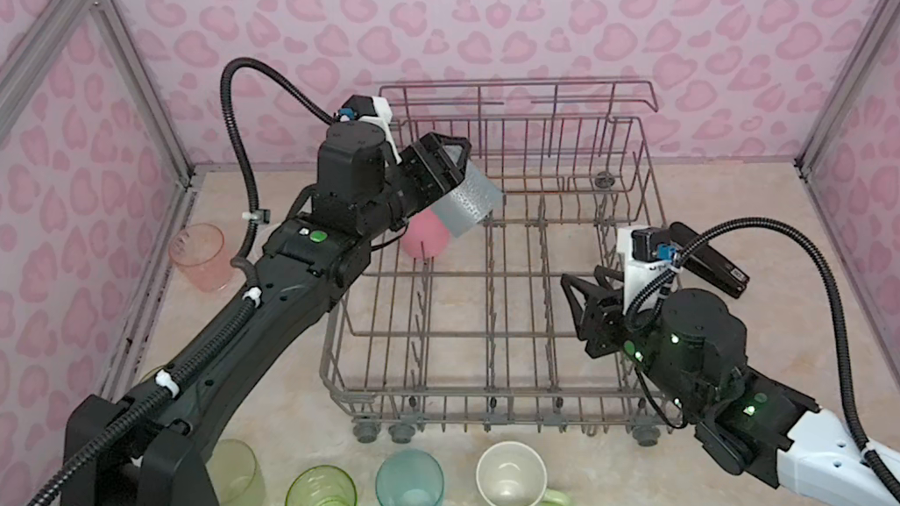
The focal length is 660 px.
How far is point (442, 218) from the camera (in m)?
0.788
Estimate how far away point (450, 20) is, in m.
1.039
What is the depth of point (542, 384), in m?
0.916
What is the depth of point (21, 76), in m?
0.783
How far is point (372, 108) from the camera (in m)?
0.740
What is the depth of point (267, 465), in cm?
87.7
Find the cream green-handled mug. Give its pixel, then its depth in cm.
(512, 488), 84.4 cm
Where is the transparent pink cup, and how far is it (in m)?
(214, 266), 1.030 m
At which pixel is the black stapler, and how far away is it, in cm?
(719, 266), 103.7 cm
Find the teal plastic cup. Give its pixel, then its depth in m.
(410, 487), 0.853 m
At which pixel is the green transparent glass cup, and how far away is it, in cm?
(321, 503), 84.2 cm
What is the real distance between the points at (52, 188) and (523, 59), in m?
0.729
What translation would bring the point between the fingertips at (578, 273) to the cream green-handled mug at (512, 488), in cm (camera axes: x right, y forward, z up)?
-7.3, 7.0, -28.2
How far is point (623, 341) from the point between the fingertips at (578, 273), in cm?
11.9
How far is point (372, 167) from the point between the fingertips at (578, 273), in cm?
29.3
